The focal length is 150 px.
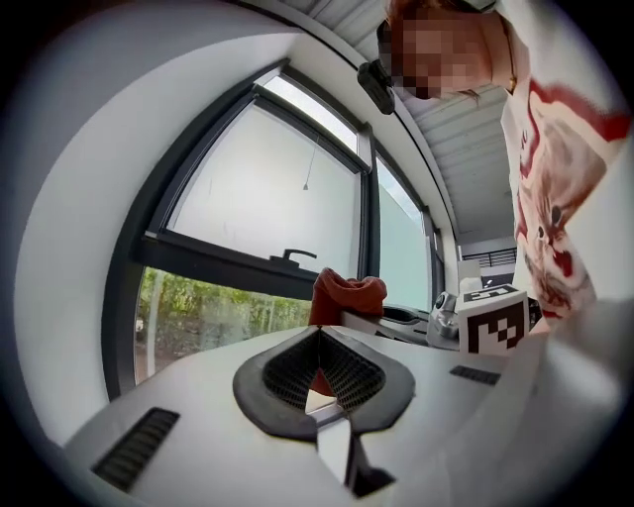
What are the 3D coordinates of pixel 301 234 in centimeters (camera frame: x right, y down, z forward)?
(-6.7, -6.5, 63.1)

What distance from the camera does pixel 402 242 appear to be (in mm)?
1268

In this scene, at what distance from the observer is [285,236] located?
0.582 meters

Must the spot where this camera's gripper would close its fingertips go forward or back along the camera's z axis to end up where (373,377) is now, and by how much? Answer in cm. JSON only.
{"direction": "back", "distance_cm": 5.4}

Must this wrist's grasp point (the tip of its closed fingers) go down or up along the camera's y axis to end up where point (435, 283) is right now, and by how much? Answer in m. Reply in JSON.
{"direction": "down", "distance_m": 0.405}

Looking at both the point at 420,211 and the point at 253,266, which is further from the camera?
the point at 420,211

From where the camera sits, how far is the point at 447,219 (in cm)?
223.3

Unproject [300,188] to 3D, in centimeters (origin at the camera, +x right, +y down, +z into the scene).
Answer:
(-7.8, -28.6, 67.1)

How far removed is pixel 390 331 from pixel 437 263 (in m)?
2.697

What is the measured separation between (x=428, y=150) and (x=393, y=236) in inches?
50.50

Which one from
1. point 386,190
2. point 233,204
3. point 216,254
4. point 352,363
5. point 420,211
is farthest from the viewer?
point 420,211

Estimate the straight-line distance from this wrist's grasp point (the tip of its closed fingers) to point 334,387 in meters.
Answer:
0.053

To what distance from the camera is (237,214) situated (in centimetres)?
47.9

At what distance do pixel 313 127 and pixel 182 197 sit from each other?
0.725 metres

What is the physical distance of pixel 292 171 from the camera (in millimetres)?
660

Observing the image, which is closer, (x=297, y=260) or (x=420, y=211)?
(x=297, y=260)

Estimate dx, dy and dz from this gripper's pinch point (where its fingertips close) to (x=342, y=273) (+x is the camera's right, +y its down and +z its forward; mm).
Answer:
(117, 70, 628)

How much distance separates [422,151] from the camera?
4.498 feet

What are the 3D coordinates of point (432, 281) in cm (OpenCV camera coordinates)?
(150.6, 42.6, 165.4)

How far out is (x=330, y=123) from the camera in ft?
3.137

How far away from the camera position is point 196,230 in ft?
1.281

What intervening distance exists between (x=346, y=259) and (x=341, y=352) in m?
0.709

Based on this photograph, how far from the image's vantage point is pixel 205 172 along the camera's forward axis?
42.4cm

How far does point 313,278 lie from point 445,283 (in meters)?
2.807

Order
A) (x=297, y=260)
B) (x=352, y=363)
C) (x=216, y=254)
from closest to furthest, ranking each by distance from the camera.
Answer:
(x=352, y=363) → (x=216, y=254) → (x=297, y=260)

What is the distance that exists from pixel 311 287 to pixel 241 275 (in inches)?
9.91

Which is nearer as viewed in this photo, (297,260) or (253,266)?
(253,266)
